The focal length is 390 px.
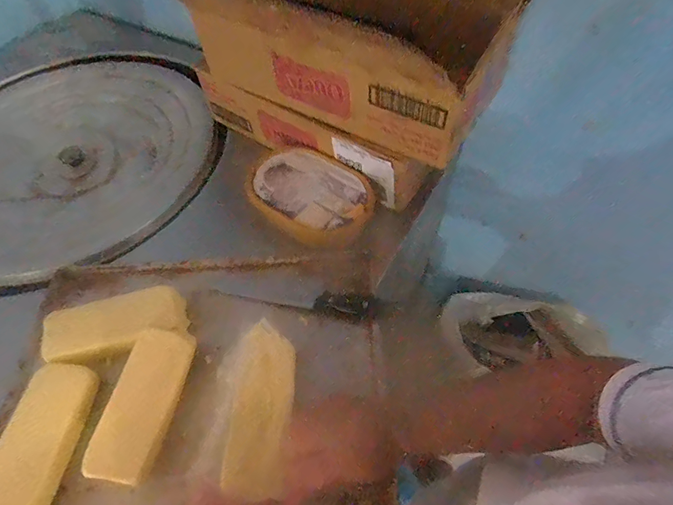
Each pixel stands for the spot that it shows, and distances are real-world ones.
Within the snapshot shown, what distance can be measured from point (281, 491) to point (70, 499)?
229 mm

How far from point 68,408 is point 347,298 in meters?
0.337

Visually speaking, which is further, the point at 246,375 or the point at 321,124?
the point at 321,124

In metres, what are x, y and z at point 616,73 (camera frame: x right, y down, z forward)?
(0.162, -0.104, 0.227)

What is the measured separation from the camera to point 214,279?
539 mm

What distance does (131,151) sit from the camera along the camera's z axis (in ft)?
2.355

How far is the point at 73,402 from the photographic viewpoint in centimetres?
43.7

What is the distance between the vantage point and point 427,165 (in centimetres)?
49.4

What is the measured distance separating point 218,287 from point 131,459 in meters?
0.218

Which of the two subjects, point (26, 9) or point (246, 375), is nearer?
point (246, 375)

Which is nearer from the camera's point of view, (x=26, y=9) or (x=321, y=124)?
(x=321, y=124)

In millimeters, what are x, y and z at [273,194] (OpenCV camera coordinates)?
(-88, -80, 545)

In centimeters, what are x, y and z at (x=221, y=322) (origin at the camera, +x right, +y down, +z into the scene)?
(-15.3, 9.4, 51.9)

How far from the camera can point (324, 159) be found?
1.887 ft

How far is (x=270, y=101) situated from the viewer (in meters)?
0.582

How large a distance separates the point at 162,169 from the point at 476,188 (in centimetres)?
54.3

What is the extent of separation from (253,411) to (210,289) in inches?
7.34

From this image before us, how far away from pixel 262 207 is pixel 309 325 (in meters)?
0.178

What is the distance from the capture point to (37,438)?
411 millimetres

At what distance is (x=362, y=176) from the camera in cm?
55.6

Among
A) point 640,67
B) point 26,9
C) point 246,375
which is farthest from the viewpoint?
point 26,9

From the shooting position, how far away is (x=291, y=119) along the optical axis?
0.584 meters

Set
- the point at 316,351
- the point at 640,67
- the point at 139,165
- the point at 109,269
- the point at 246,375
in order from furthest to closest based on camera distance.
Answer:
1. the point at 139,165
2. the point at 109,269
3. the point at 316,351
4. the point at 246,375
5. the point at 640,67
